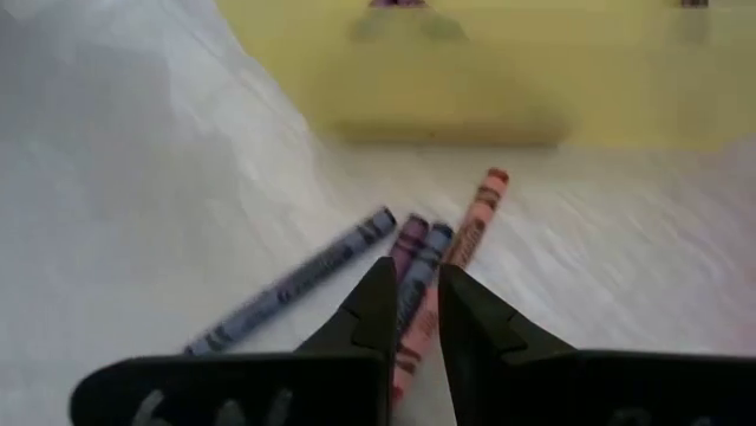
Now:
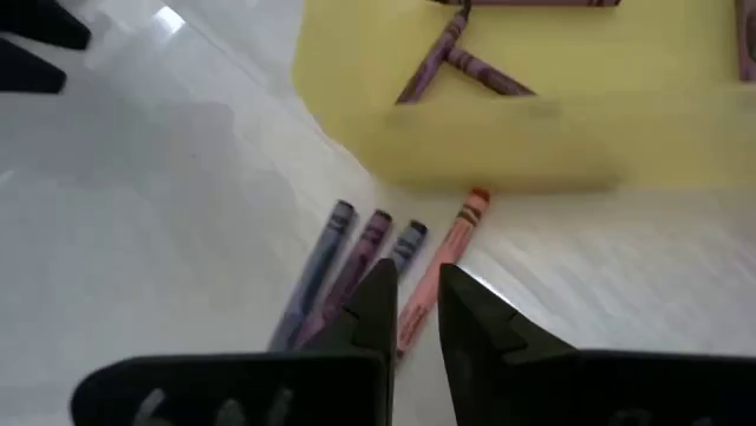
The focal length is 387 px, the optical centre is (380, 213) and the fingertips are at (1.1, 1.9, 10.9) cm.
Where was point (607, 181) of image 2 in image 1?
[551, 135]
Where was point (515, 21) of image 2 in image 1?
out of view
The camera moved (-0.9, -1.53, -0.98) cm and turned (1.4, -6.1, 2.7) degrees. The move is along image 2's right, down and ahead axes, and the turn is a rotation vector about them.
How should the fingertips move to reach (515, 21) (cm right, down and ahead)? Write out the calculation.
Match in image 1: out of view, so can't triangulate
Estimated depth ≈ 19.7 cm
Right of the camera ≈ 7.0 cm
Down from the camera ≈ -9.9 cm
From the fingertips = (right, down, depth) − fingertips = (7.0, -9.9, 19.7) − (1.1, 1.9, 10.9) = (5.9, -11.8, 8.8) cm
Would the fingertips close on that exact spot? no
